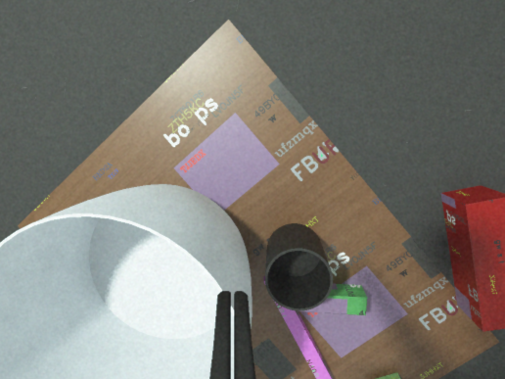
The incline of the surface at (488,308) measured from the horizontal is 0°.
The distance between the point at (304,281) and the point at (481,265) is 13 centimeters.
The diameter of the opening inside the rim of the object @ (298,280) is 5 centimeters.
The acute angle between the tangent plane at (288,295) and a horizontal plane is 90°.
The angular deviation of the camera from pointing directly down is 12°.
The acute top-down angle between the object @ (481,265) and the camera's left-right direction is 77°.
